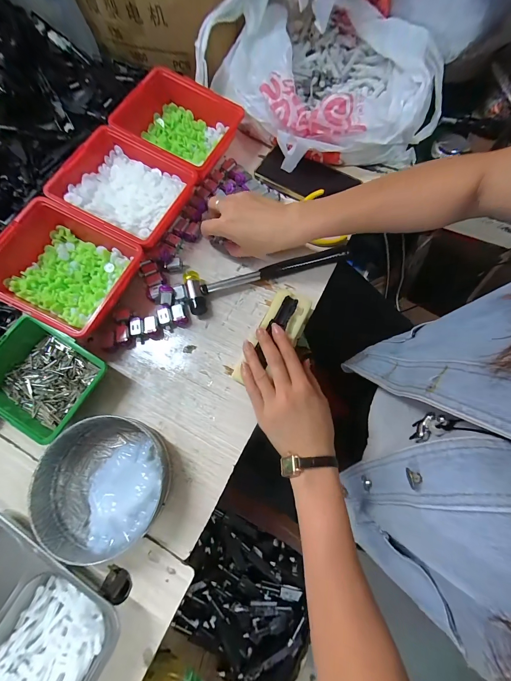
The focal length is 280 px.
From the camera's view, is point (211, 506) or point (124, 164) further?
point (124, 164)

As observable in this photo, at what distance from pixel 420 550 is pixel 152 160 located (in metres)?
0.563

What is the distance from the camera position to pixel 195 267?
425 mm

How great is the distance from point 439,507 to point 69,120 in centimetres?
75.2

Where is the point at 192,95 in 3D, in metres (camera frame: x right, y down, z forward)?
(-0.105, -0.409, 0.465)

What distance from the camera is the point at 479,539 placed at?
0.174 metres

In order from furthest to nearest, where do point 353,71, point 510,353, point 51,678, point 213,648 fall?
point 213,648 → point 353,71 → point 51,678 → point 510,353

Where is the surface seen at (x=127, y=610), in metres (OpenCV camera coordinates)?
(-0.134, 0.282, 0.291)

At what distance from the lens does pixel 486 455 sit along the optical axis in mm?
186

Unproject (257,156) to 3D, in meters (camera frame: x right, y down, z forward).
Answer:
(0.004, -0.327, 0.494)

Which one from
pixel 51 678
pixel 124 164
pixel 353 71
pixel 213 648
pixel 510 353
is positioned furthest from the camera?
pixel 213 648

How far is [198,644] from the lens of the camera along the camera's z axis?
54.9 centimetres

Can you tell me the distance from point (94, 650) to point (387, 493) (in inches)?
12.27

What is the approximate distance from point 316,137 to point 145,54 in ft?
1.256

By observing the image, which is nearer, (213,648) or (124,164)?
(124,164)

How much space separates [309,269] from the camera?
404 millimetres

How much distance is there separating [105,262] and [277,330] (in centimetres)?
26.4

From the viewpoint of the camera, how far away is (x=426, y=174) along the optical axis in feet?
1.012

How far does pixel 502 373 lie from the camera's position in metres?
0.190

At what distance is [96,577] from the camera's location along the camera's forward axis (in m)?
0.303

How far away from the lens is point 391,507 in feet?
0.895

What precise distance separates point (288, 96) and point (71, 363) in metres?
0.486

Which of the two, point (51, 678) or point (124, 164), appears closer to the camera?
point (51, 678)
